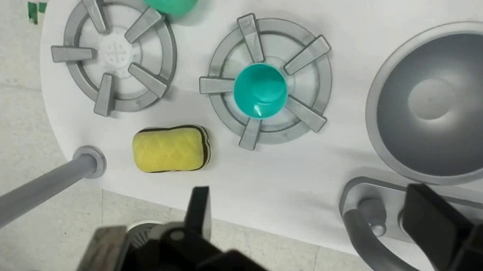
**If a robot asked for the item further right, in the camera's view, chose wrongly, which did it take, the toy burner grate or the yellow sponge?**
the yellow sponge

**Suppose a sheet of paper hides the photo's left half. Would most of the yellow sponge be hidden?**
yes

